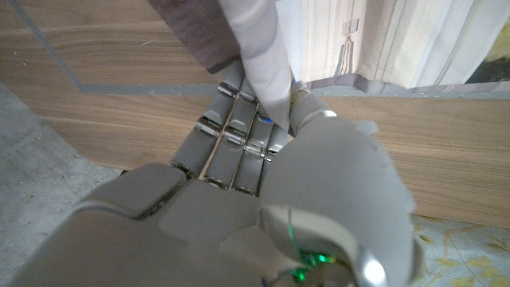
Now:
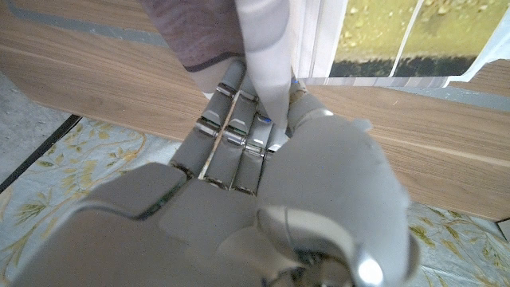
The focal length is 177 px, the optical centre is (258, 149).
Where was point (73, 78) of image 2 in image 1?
[129, 138]
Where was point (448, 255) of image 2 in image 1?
out of view
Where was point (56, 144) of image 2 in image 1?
hidden
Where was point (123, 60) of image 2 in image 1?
[180, 115]
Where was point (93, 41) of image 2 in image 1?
[152, 102]
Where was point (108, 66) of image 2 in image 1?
[164, 123]
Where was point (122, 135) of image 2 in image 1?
hidden
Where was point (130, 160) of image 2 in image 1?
hidden
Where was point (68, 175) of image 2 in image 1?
hidden
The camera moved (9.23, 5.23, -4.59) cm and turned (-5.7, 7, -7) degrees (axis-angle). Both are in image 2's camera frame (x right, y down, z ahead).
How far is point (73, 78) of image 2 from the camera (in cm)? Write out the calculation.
Same point in image 1: (129, 138)
Lens distortion: small, but non-square pixels can throw off triangulation
Depth ≈ 42.5 cm
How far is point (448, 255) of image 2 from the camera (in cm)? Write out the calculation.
Same point in image 1: out of view, so can't triangulate
Depth ≈ 34.9 cm
